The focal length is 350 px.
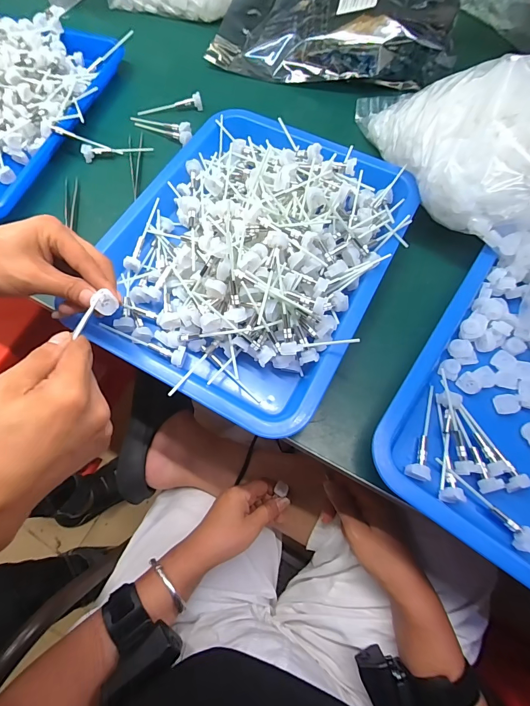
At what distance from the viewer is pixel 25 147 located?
1.355ft

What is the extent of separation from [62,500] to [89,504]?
8.9 centimetres

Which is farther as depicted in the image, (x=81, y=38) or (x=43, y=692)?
(x=81, y=38)

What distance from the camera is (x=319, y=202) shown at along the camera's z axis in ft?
1.074

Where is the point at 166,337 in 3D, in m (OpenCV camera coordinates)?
(-0.093, -0.014, 0.324)

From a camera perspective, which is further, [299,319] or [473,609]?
[473,609]

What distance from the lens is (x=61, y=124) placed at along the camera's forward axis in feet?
1.363

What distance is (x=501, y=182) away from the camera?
0.319 meters

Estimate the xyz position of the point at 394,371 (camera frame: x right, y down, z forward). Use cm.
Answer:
(12.3, 1.8, 34.2)

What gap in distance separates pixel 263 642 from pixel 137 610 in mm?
156

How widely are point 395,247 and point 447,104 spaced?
14.1cm

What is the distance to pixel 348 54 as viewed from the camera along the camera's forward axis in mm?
461

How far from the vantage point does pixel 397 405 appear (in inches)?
11.61

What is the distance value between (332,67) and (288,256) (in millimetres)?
345

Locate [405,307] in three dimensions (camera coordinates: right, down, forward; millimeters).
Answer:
(145, -47, 371)

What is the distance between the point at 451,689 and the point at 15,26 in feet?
2.840

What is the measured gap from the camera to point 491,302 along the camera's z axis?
13.57 inches

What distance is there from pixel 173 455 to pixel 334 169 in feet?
1.390

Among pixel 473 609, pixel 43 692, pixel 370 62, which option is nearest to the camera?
pixel 43 692

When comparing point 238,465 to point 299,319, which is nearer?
point 299,319

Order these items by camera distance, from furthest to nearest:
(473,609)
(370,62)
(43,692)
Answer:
1. (370,62)
2. (473,609)
3. (43,692)

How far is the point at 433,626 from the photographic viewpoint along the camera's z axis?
33.9cm

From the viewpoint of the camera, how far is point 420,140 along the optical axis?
0.353 m
